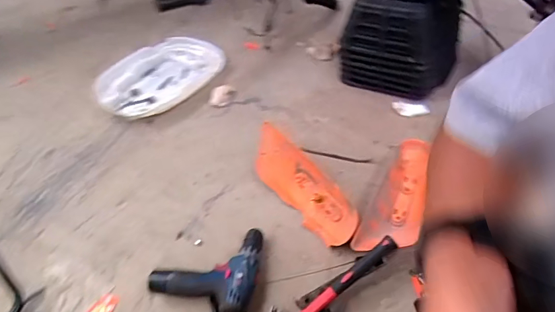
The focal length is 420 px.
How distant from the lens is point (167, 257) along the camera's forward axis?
2.703 feet

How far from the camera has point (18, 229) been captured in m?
0.95

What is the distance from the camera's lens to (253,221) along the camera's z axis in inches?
34.49

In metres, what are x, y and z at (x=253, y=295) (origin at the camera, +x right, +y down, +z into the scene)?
(-0.043, 0.260, 0.766)

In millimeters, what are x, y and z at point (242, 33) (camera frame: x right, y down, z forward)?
(-106, -379, 1354)

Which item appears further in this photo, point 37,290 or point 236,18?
point 236,18

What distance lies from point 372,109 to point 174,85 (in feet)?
1.81

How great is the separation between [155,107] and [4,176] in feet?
1.27

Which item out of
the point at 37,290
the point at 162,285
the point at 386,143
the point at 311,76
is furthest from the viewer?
the point at 311,76

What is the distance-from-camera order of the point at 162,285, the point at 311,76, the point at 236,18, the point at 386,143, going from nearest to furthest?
1. the point at 162,285
2. the point at 386,143
3. the point at 311,76
4. the point at 236,18

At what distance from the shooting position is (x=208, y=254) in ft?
2.73

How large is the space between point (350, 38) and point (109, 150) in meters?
0.66

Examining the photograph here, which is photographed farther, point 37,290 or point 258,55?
point 258,55

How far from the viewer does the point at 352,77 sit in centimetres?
114.1

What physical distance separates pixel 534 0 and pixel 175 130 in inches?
34.04

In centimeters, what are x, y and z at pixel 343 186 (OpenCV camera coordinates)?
(14.5, 6.6, 89.3)

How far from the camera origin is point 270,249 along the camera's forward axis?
823 mm

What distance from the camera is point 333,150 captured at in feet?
3.22

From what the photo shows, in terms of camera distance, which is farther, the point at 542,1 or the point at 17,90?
the point at 17,90

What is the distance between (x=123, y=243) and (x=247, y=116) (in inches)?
17.25

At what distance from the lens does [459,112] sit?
1.055 feet

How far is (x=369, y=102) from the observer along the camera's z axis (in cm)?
109.8

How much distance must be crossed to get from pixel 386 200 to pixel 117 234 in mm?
566
